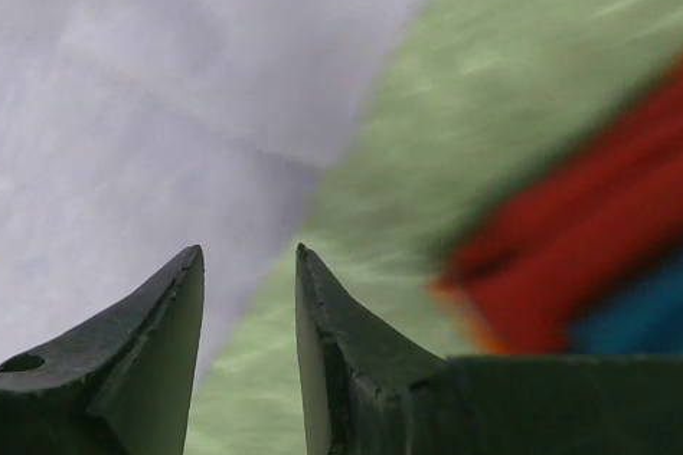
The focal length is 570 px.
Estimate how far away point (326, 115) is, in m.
0.202
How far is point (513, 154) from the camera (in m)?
0.231
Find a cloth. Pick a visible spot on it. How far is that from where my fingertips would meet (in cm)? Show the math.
Where the fingertips would meet: pixel (247, 260), depth ≈ 14.9 cm
Cloth: pixel (559, 246), depth ≈ 19.8 cm
Ahead = object depth − fingertip depth = 19.8 − 14.9 = 4.9 cm
Right of the fingertips ≈ 10.8 cm
Down from the fingertips ≈ 0.2 cm
Distance = √(ahead² + right² + down²) = √(4.9² + 10.8² + 0.2²) = 11.9 cm
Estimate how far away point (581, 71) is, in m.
0.220
